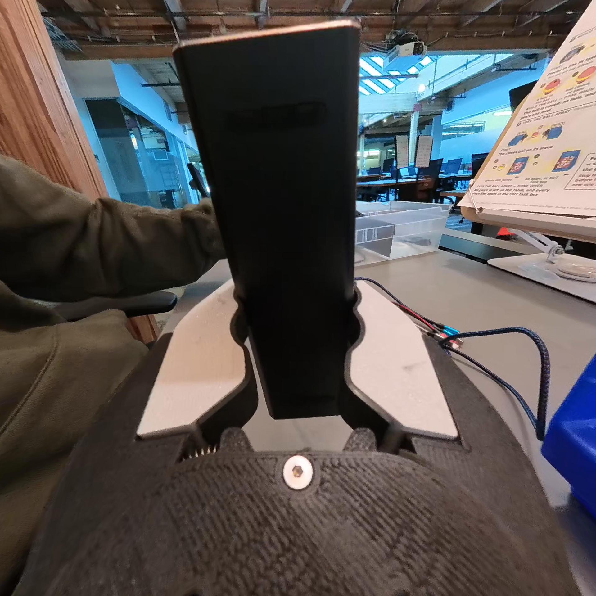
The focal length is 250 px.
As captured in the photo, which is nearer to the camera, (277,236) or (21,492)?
(277,236)

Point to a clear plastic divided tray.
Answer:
[406, 225]

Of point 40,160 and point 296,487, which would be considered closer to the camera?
point 296,487

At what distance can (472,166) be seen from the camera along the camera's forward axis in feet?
12.702

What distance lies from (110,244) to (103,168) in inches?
226.44

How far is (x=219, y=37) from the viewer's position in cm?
6.3

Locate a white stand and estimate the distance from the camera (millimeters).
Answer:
(553,250), 452 millimeters

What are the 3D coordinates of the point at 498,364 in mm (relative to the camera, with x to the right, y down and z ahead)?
(194, 64, 241)

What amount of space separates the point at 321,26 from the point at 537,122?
0.535m

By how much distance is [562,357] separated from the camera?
0.795 feet

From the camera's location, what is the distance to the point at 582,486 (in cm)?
12.2

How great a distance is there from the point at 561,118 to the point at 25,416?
0.695 m

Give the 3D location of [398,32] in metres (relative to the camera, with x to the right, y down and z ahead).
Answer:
(1.680, -4.451, 4.196)

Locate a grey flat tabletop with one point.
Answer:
(467,290)

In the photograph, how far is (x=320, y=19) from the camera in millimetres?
3997

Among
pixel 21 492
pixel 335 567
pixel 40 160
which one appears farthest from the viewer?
pixel 40 160

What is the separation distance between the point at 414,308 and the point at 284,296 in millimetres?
303

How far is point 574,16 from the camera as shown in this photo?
4.542 metres

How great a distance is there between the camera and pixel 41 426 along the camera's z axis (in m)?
0.184

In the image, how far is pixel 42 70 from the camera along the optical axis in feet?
2.162

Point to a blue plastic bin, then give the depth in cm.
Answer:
(577,429), 12.4 cm
